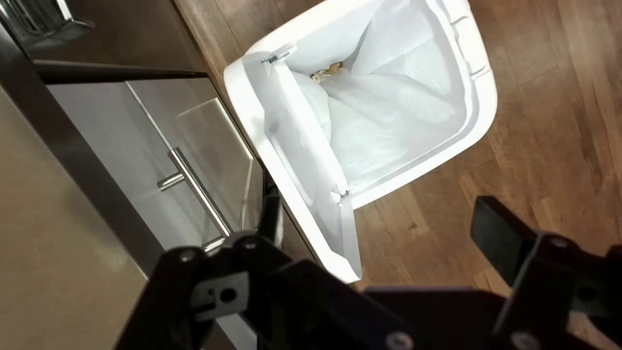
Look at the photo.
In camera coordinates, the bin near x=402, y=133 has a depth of 721mm.
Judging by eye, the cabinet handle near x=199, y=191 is 340mm from the camera.
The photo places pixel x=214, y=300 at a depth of 112mm.
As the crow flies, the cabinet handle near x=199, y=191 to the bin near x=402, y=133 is 488mm.
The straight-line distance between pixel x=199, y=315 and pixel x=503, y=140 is 1398mm.
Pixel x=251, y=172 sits 827mm from the camera.
